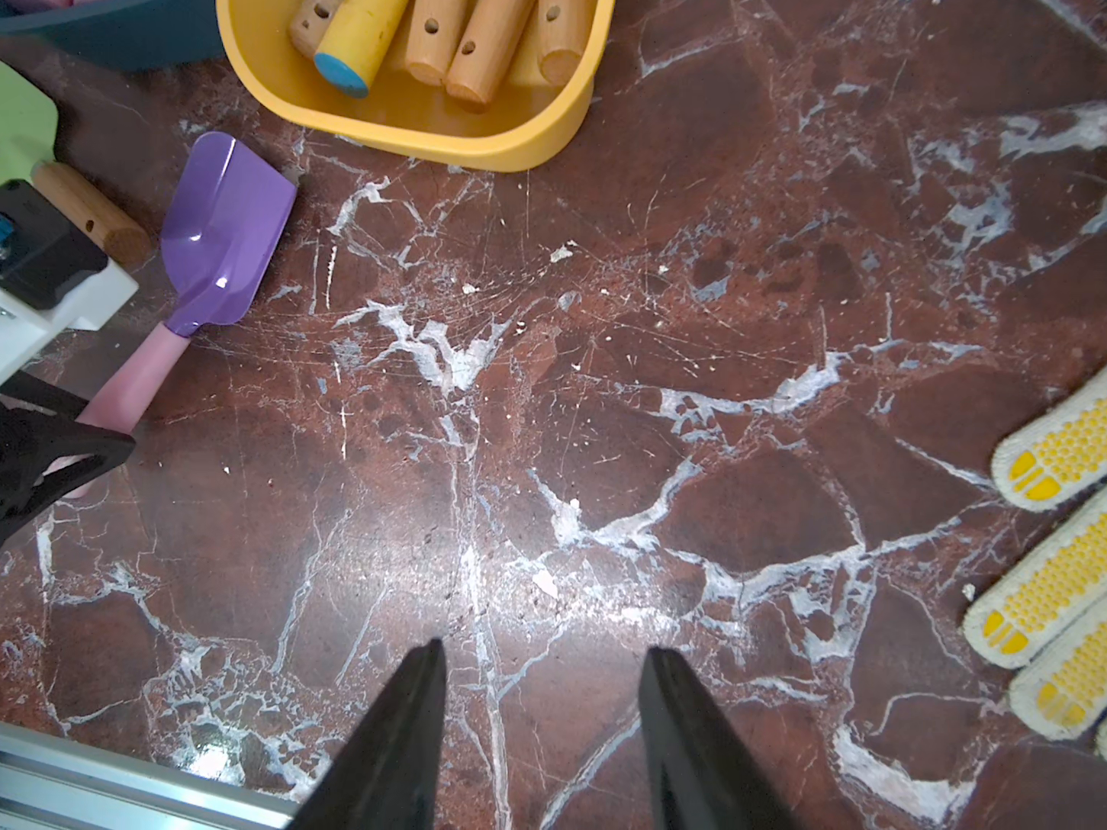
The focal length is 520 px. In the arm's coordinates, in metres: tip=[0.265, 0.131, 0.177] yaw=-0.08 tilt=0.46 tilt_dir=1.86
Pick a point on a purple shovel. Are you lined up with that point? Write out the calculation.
Purple shovel: pixel (233, 195)
Spot straight below the gripper: (602, 467)
Gap right in the picture ≈ -0.194 m
Gap up in the picture ≈ 0.131 m
Picture right, in the arm's axes = (cos(yaw), sin(yaw)) = (cos(-0.08), sin(-0.08)) = (0.997, -0.080)
Picture up, in the arm's axes = (-sin(yaw), cos(yaw)) = (0.080, 0.997)
Move = gap right · picture right + gap up · picture up = -0.194 · (0.997, -0.080) + 0.131 · (0.080, 0.997) = (-0.183, 0.146) m
New position = tip + move = (0.265, 0.131) + (-0.183, 0.146) = (0.082, 0.277) m
Length of the move = √((-0.183)² + 0.146²) = 0.234 m
Lined up (within 0.02 m)? 0.234 ≥ 0.02, so no
